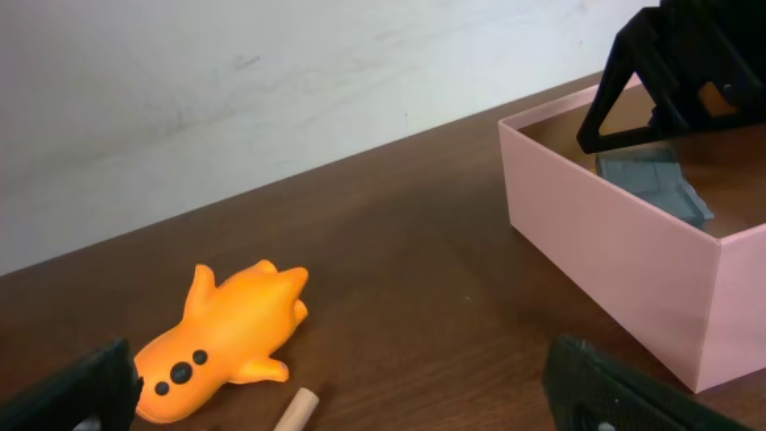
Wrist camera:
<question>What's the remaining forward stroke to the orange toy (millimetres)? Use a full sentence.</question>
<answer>Along the tool axis, the orange toy sits beyond the tool tip by 173 millimetres.</answer>
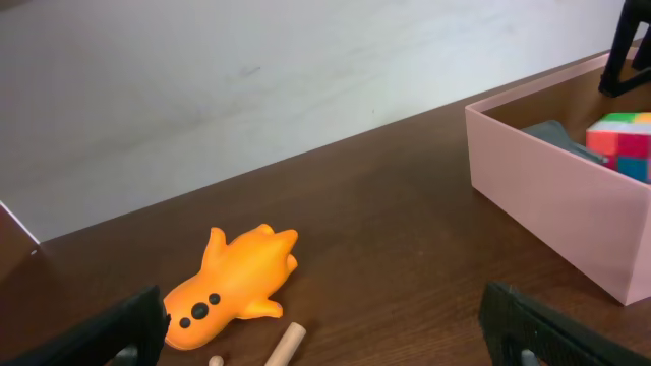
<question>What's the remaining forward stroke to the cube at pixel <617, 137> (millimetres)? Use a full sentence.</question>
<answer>Along the tool axis, the cube at pixel <617, 137> sits beyond the tool tip by 225 millimetres.</answer>
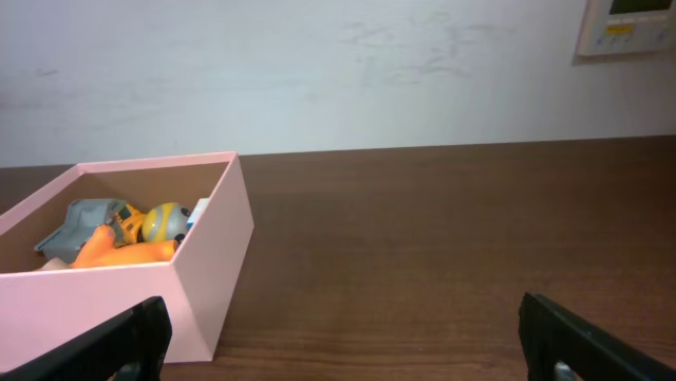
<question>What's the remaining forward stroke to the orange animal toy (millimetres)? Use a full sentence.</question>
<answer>Along the tool axis, the orange animal toy sits beyond the tool tip by 167 millimetres.</answer>
